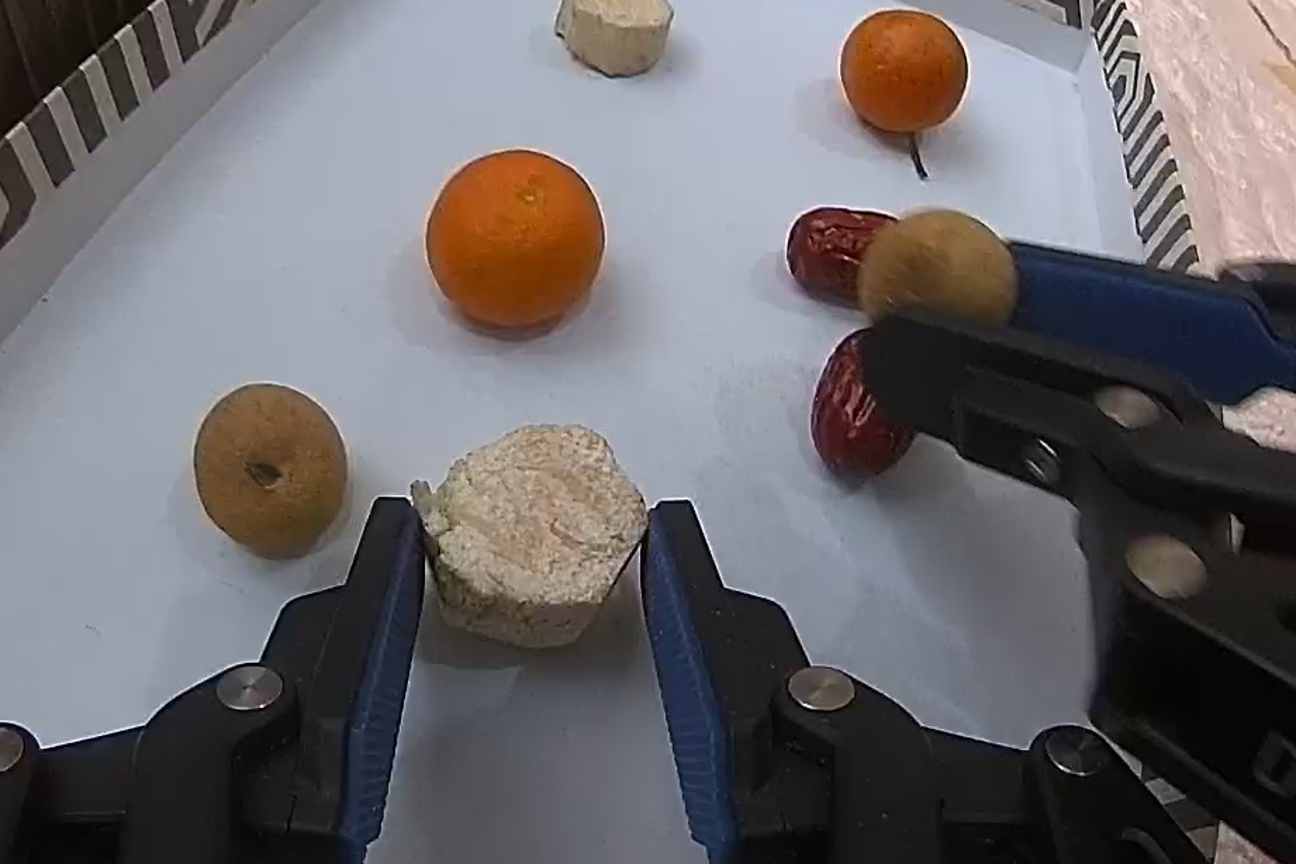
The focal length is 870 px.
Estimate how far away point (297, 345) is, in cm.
15.7
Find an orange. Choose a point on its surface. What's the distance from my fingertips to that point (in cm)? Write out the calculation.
Where the fingertips would meet: pixel (524, 548), depth: about 13.1 cm
Orange: pixel (511, 238), depth: about 14.4 cm
Forward = object depth - fingertip depth = 14.4 - 13.1 = 1.3 cm
Right of the fingertips: about -0.2 cm
Down from the fingertips: about -4.9 cm
Straight-line distance = sqrt(forward^2 + right^2 + down^2) = sqrt(1.3^2 + (-0.2)^2 + (-4.9)^2) = 5.1 cm
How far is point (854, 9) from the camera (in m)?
0.242
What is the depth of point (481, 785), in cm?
11.4
